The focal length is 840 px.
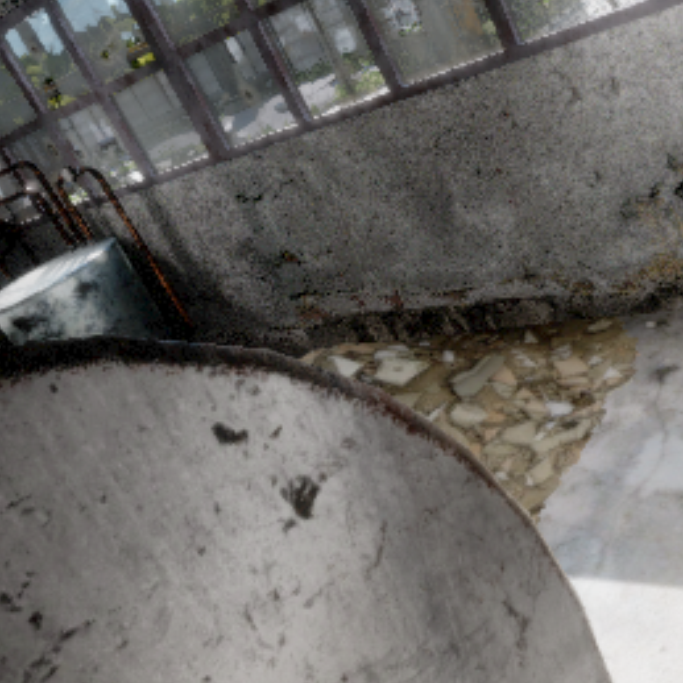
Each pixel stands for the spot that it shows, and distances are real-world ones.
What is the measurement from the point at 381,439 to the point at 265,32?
7235 mm

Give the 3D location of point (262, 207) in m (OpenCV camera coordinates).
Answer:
(-0.85, -1.57, 9.74)

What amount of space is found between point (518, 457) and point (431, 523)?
15.7ft

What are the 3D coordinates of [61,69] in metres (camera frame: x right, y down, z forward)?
(-21.89, -21.92, 68.79)

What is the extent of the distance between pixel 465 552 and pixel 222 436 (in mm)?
816

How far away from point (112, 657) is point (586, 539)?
4624mm

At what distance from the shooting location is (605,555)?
17.5 feet

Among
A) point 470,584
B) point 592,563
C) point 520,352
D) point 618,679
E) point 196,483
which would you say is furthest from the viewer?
point 520,352

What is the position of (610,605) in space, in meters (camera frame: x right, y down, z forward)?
(1.63, 1.56, 4.99)

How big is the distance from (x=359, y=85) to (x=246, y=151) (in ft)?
74.2

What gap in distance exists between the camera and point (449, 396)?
7.42 meters

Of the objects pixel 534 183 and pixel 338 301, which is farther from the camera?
pixel 338 301

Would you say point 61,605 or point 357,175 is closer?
point 61,605

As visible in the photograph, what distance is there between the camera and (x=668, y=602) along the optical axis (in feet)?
15.7

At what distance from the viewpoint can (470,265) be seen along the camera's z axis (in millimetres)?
8479

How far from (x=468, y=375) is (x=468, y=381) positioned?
0.09 metres

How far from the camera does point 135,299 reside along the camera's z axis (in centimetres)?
1124

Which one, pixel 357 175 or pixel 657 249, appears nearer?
pixel 657 249

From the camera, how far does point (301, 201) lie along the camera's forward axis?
9323 millimetres

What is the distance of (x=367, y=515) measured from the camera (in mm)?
1915

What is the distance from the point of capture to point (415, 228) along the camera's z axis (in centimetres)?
861

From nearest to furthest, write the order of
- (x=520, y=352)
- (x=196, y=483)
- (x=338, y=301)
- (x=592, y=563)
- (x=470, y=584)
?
1. (x=196, y=483)
2. (x=470, y=584)
3. (x=592, y=563)
4. (x=520, y=352)
5. (x=338, y=301)

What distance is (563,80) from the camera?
6741mm
